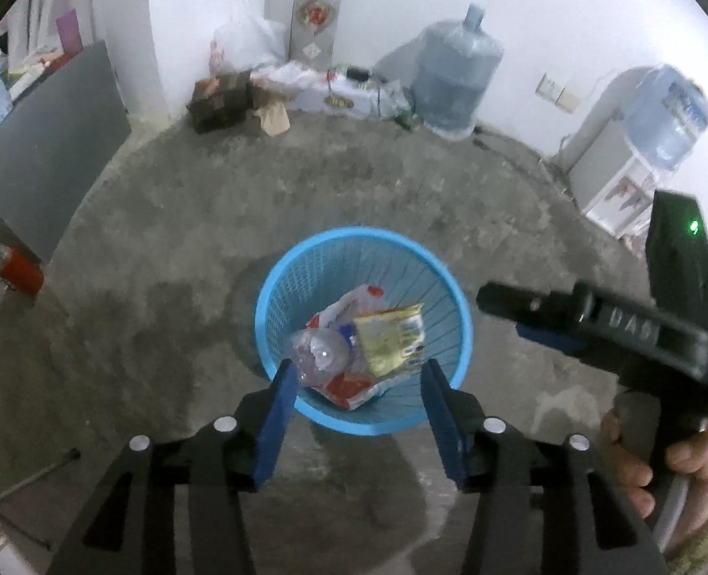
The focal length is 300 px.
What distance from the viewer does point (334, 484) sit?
16.63 inches

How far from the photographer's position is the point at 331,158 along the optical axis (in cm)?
73.6

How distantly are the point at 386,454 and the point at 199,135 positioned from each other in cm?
94.2

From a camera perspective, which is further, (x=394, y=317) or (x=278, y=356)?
(x=394, y=317)

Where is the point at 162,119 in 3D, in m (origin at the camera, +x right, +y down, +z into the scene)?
(-0.650, -0.577, 0.745)

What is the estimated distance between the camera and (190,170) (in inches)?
25.86

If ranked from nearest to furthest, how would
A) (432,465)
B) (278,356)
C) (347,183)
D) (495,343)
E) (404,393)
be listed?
(278,356)
(404,393)
(432,465)
(495,343)
(347,183)

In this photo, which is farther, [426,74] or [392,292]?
[426,74]

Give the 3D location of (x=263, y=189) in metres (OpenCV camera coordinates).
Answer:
(-0.212, -0.230, 0.656)

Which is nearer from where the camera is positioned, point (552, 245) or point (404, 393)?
point (404, 393)

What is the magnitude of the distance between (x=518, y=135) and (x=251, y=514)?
1397 millimetres

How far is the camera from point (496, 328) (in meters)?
0.59

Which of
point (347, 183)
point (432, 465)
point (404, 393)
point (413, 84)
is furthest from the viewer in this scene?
point (413, 84)

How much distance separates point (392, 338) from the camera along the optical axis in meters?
0.37

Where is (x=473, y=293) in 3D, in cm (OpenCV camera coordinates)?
(26.0, 1.2, 61.7)

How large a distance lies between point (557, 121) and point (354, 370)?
1151mm

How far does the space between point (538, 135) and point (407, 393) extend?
1119mm

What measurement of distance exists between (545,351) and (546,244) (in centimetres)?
33.4

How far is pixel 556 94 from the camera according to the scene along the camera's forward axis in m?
0.72

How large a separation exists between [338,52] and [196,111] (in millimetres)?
580

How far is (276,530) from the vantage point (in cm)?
36.7

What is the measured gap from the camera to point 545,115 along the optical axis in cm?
81.2

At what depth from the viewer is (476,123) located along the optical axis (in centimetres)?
96.8
